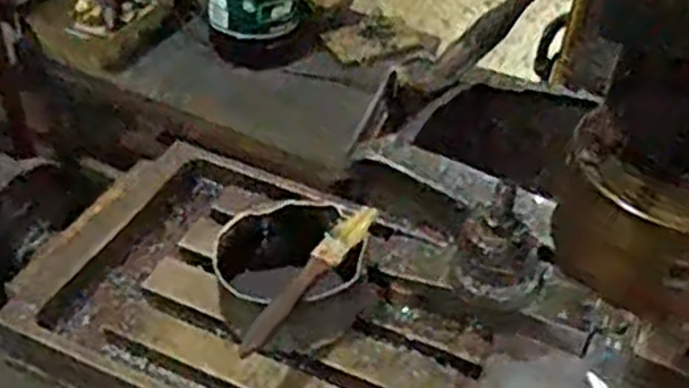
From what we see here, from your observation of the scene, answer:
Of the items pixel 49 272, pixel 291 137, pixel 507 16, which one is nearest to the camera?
pixel 507 16

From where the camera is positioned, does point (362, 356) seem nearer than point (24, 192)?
Yes

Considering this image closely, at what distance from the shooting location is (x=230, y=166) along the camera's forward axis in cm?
78.4

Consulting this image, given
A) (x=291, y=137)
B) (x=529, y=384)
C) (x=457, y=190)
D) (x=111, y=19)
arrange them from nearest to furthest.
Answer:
(x=529, y=384)
(x=457, y=190)
(x=291, y=137)
(x=111, y=19)

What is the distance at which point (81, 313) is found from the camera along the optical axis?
650mm

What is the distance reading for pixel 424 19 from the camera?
1.86m

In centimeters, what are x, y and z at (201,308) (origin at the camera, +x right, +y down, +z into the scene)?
(-10.8, 8.6, 63.3)

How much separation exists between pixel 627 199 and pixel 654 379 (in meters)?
0.17

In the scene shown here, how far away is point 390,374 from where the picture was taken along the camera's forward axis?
588mm

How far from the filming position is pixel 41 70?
5.664 ft

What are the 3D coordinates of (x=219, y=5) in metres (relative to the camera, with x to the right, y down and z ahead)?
(-0.237, -0.358, 1.589)

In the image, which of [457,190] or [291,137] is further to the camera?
[291,137]

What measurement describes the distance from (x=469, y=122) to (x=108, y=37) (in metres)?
1.00

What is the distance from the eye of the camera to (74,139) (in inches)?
70.55

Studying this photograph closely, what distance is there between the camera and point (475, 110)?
2.795 ft

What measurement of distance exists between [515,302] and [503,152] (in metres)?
0.29

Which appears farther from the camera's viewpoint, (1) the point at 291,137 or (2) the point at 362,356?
(1) the point at 291,137

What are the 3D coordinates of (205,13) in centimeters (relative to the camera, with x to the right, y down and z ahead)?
(-26.8, -34.8, 161.3)

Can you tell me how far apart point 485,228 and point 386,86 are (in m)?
0.36

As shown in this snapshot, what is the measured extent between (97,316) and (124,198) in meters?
0.11

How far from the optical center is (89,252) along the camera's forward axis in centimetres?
67.4

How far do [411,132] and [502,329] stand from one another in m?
0.23

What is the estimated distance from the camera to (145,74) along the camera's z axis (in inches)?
62.80
